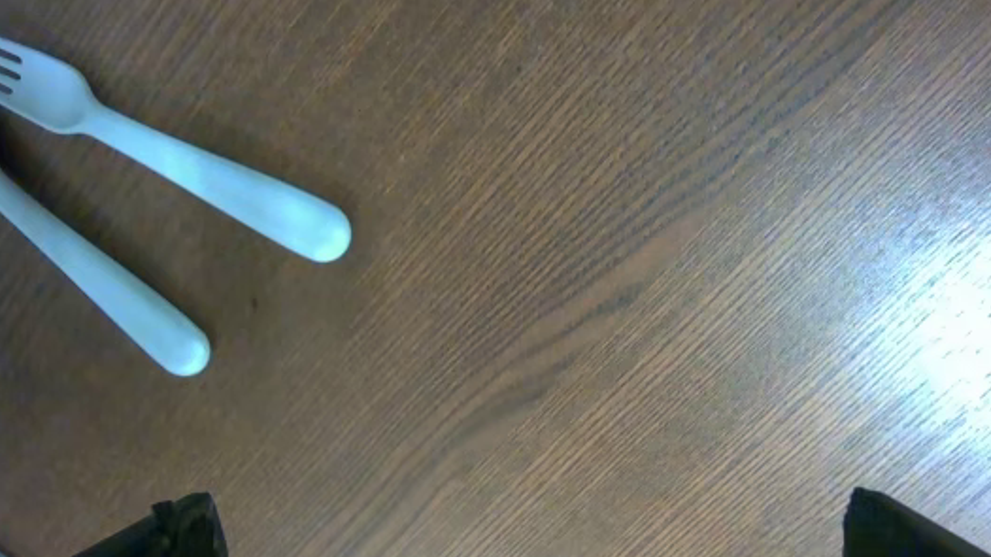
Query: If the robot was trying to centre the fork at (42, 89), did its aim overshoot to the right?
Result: yes
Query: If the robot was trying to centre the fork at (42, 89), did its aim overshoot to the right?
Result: yes
